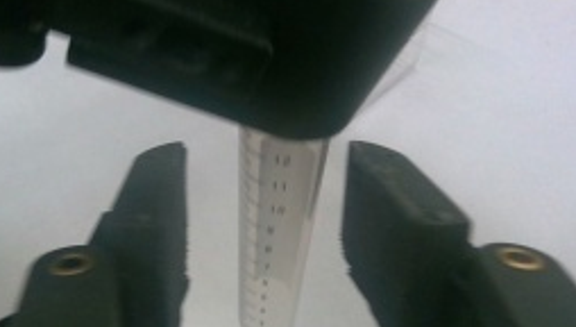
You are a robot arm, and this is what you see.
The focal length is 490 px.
nearest to cam (the surface at column 1, row 266|the surface at column 554, row 128): surface at column 1, row 266
farthest of the surface at column 191, row 241 and the surface at column 153, row 169: surface at column 191, row 241
distance the surface at column 153, row 169 to the surface at column 1, row 266 (centimetres): 16
the surface at column 545, row 85 z distance from camera (centimetres): 31
closer: the surface at column 388, row 246 or the surface at column 7, row 182: surface at column 388, row 246
distance between the surface at column 7, row 182 and the surface at column 545, row 85 (centimetres): 31
